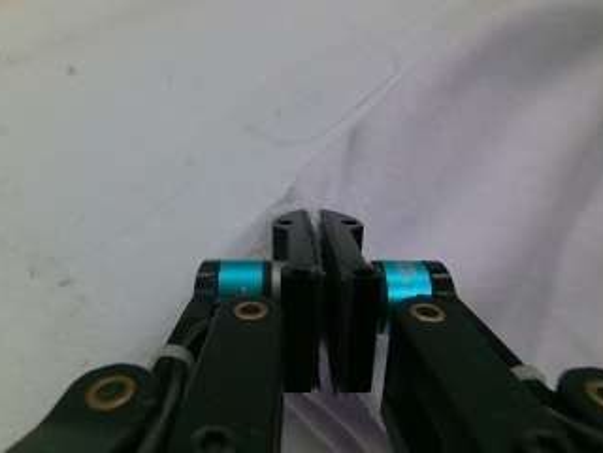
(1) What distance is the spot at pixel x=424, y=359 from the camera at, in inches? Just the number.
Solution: 2.5
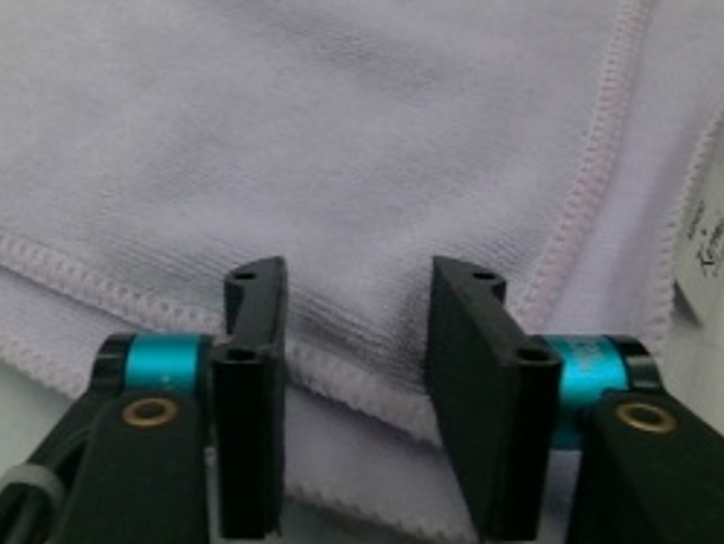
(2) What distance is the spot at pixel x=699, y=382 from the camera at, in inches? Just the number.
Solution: 4.6
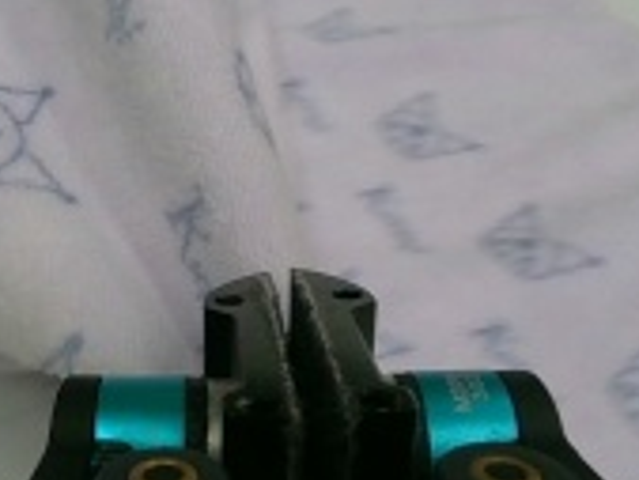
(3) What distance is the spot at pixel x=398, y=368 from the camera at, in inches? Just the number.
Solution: 8.1
